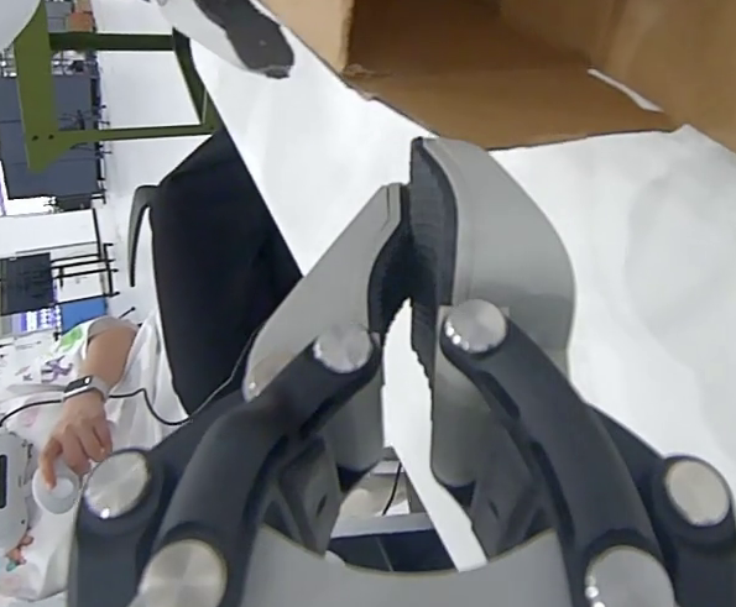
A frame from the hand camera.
Which object has the greater depth, the spot at (x=30, y=251) or the spot at (x=720, y=376)?
1) the spot at (x=720, y=376)
2) the spot at (x=30, y=251)
2
How far away from the viewer does the spot at (x=299, y=307) sit?
1) 6.0 cm
2) 10.0 cm
2
Estimate how far from the lens the spot at (x=197, y=166) is.
1) 187.1 cm
2) 114.1 cm
3) 69.6 cm
3
